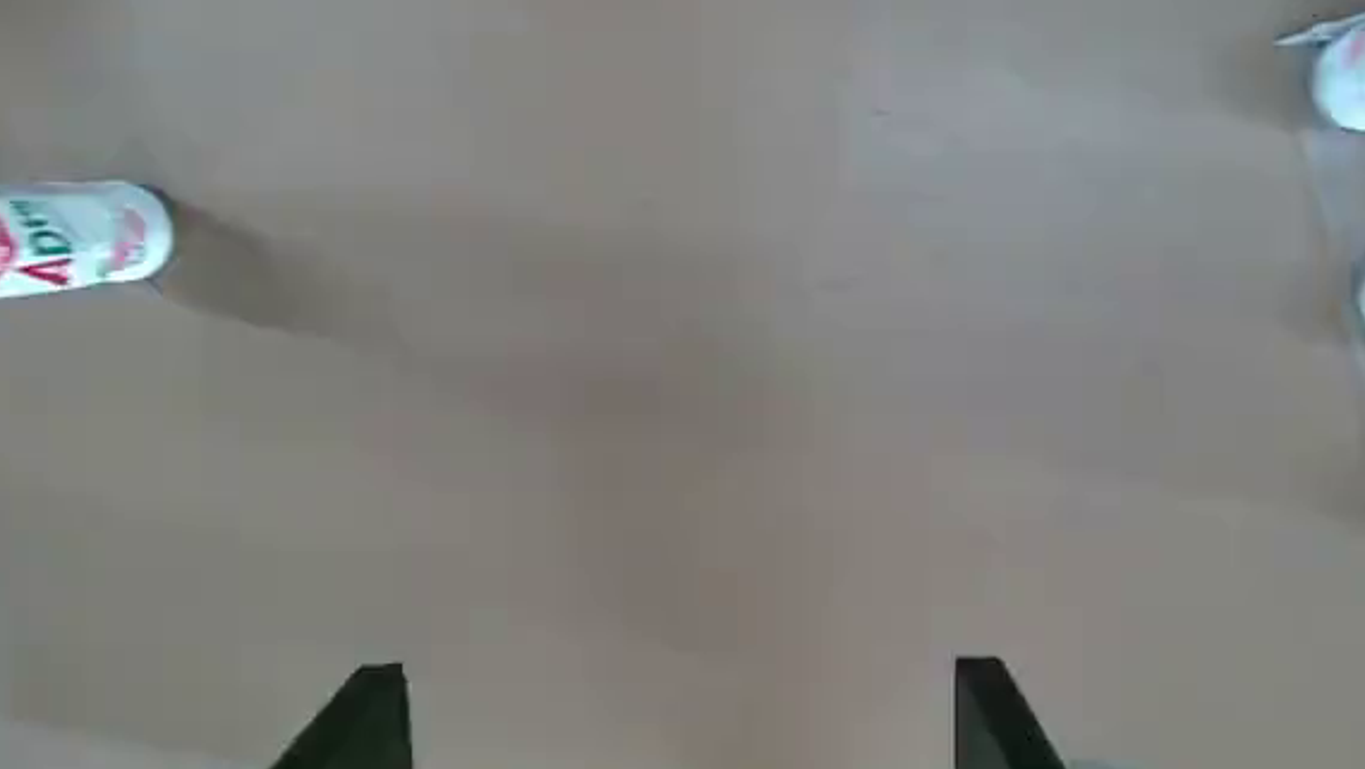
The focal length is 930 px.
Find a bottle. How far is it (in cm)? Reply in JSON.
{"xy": [53, 235], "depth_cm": 51.6}
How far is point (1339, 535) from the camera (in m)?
0.621
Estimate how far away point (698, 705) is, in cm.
66.5
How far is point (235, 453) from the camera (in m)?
0.646
